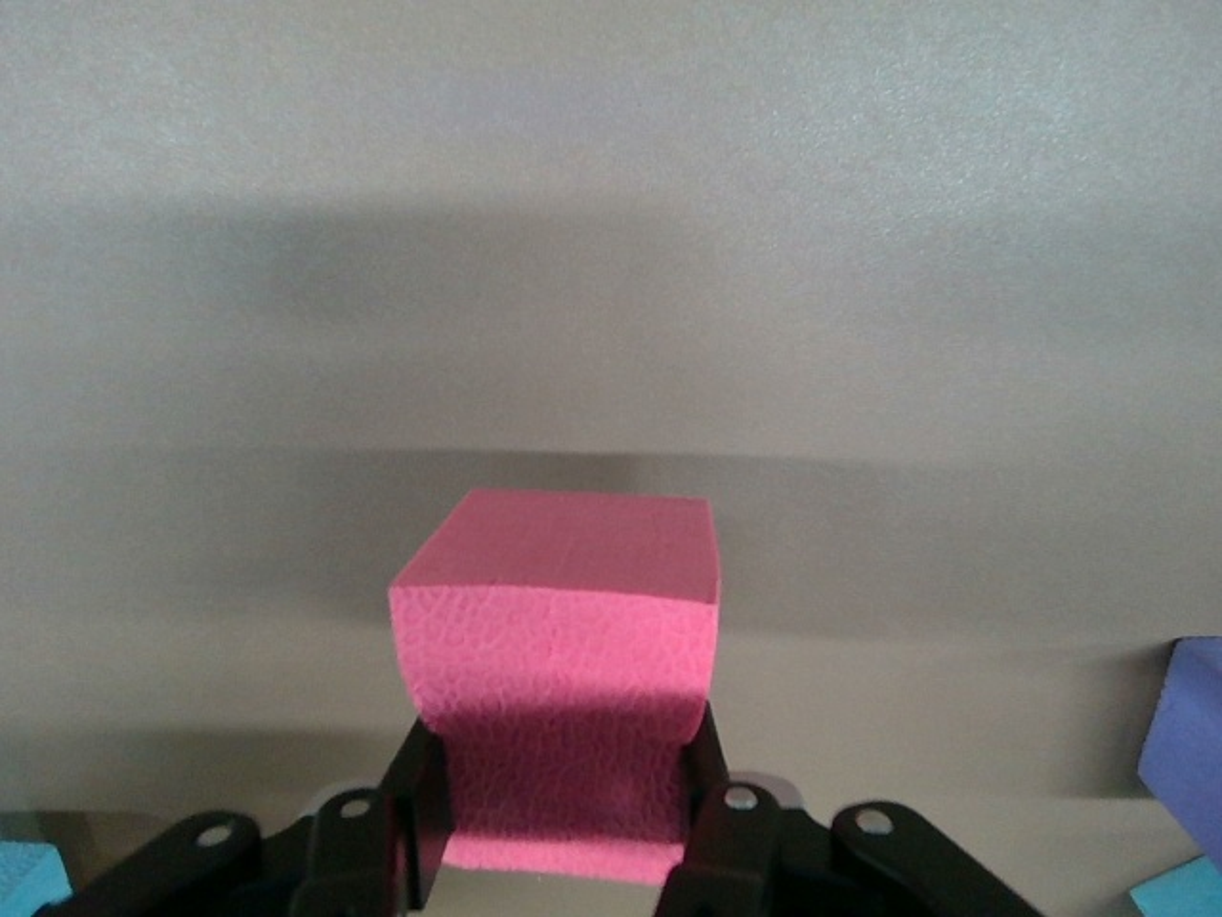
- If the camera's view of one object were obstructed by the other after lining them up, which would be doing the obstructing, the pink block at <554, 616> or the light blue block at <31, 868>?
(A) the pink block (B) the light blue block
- A
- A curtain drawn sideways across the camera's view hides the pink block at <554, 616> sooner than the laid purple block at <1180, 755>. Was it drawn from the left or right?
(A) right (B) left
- B
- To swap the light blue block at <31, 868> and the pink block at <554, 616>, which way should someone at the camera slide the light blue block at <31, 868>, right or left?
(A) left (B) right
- B
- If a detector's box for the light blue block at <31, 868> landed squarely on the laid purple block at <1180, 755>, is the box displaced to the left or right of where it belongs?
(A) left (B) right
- B
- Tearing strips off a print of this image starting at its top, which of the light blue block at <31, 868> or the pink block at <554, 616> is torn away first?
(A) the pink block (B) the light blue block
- A
